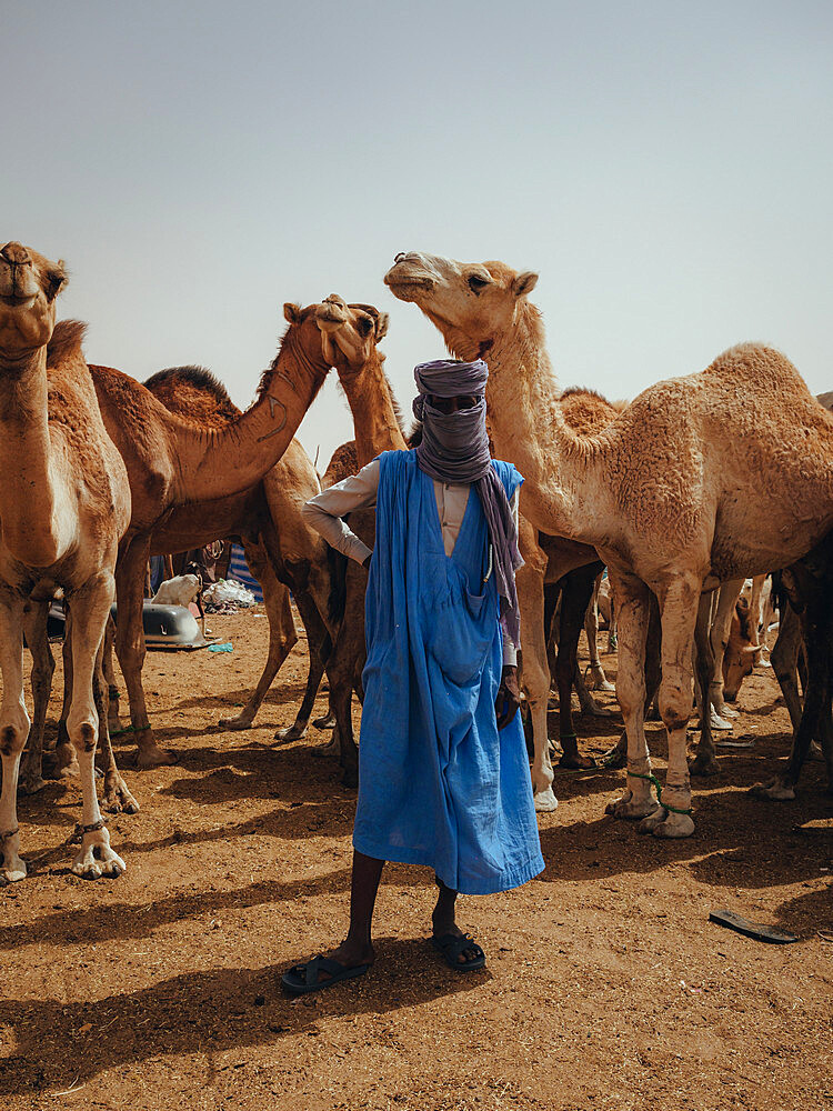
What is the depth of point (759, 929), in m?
3.864
